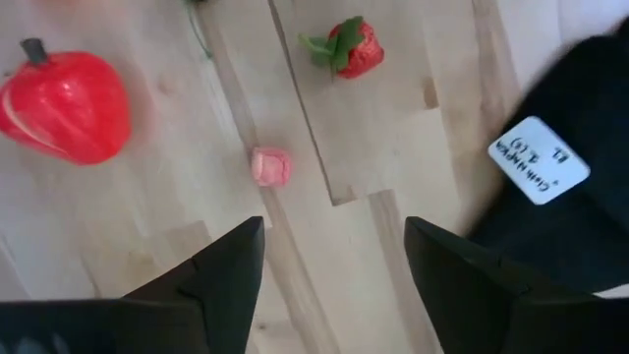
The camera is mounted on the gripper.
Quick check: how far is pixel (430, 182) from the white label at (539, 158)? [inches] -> ~2.6 inches.
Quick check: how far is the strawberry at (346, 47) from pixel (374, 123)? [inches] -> ~2.3 inches.
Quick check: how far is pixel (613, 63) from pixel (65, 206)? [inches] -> ~14.2 inches.
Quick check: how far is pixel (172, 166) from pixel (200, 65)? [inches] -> ~2.7 inches.
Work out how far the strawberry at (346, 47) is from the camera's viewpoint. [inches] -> ~6.7 inches.
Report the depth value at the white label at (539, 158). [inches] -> ~7.9 inches.
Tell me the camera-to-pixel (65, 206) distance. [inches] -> ~8.2 inches.
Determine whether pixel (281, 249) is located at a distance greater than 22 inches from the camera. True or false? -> False.
